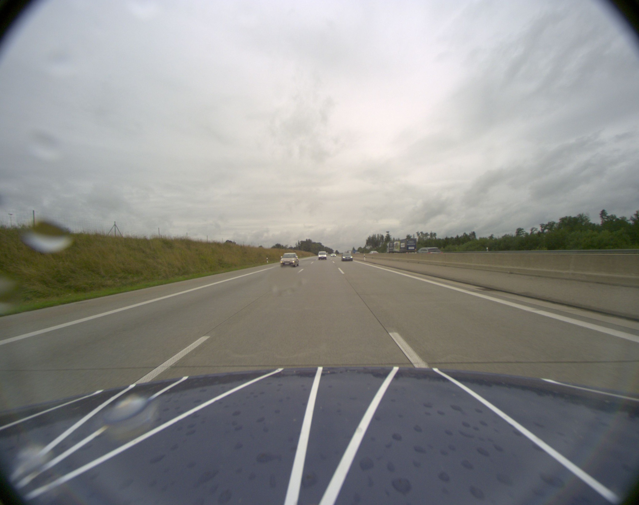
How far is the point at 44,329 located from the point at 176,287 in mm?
6620

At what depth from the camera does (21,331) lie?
18.0 ft

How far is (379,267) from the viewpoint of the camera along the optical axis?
73.3ft

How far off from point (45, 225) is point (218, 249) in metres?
18.6

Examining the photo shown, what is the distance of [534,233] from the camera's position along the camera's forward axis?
53.0m

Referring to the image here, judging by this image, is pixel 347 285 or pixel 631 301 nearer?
pixel 631 301

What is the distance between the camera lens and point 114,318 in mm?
6303

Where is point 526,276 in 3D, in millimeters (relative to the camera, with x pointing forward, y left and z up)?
(9270, -8498, -890)

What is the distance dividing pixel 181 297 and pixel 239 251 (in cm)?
3171

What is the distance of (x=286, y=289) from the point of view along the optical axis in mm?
10419

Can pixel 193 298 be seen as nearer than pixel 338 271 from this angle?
Yes

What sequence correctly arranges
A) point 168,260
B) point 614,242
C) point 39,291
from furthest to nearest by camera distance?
point 614,242 > point 168,260 > point 39,291

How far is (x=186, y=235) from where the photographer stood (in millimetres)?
28346

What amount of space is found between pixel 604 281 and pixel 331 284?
9.34 m

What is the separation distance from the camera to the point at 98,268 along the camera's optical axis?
1388 cm

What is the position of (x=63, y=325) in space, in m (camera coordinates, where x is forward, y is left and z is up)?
(5.81, 6.67, -1.82)

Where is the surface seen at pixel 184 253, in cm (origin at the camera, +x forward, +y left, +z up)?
(2361, 1435, 14)

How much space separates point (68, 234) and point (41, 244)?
88.6 inches

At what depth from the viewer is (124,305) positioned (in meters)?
8.02

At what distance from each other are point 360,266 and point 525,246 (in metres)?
53.8

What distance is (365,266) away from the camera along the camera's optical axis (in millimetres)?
23677

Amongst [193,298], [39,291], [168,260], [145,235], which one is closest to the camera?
[193,298]

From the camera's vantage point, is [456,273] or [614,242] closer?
[456,273]
